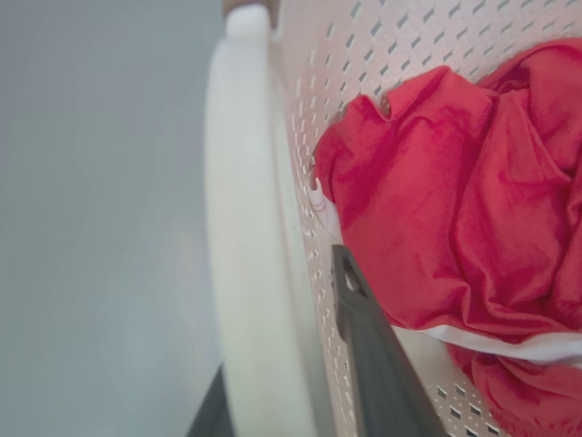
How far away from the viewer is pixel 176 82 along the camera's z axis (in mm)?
226

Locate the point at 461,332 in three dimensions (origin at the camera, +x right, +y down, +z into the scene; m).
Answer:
(0.093, 0.063, 0.153)

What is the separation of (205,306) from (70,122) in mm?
161

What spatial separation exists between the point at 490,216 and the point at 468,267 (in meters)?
0.032

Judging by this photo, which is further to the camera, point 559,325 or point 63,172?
point 63,172

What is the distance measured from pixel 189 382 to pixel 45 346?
0.340ft

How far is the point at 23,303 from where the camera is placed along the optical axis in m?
0.217

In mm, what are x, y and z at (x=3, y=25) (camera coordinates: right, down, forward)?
(-205, -138, 224)

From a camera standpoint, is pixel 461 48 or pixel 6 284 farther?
pixel 6 284

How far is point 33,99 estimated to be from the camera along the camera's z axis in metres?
0.223

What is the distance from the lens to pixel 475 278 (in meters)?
0.161

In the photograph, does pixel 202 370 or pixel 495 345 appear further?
pixel 202 370

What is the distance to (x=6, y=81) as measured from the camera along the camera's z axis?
8.77 inches

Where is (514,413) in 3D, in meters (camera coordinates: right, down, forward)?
(0.116, 0.102, 0.137)

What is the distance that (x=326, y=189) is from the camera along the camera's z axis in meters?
0.175

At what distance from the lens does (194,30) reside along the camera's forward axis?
0.227 metres

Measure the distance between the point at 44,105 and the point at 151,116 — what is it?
0.074 meters

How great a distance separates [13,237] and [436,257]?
0.928ft

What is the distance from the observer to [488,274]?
0.158 metres

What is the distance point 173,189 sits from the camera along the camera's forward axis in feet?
0.733

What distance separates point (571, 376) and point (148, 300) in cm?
25.3
